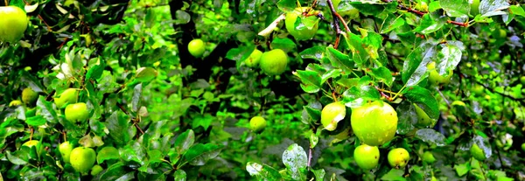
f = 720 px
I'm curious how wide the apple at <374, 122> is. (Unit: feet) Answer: 0.2 feet.
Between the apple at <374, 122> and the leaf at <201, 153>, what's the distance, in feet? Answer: 1.7 feet.
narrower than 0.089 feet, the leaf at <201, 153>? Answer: No.
